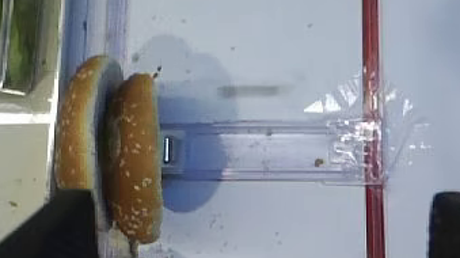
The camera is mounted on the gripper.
How much further along its pointing direction must the tool tip go to reach the level of the red strip (meters)? Just the number.
0.21
How far should you strafe to line up with the red strip (meters)? Just the number. Positive means left.
-0.07
